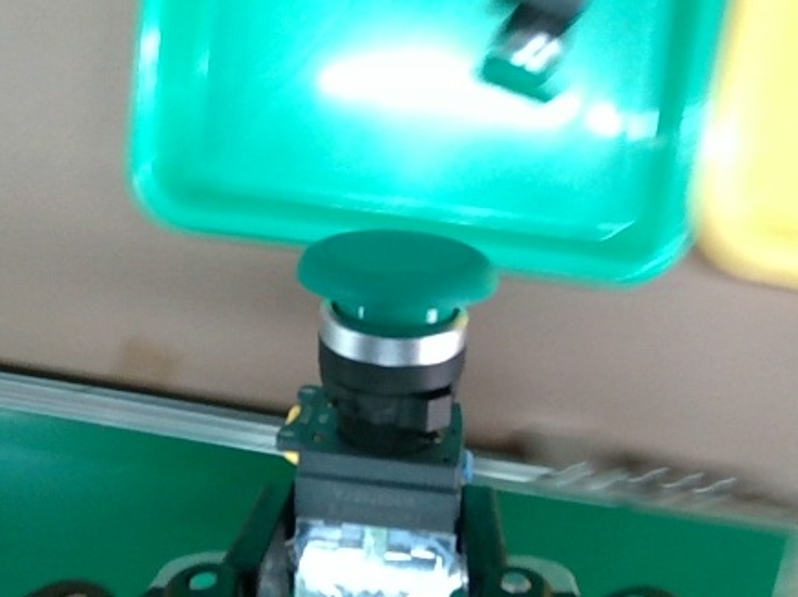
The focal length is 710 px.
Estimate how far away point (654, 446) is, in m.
0.35
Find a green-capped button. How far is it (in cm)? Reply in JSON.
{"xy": [393, 282], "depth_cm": 13.5}
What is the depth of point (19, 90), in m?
0.33
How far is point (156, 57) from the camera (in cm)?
30.8
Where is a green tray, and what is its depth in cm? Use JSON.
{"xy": [320, 22], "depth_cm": 32.7}
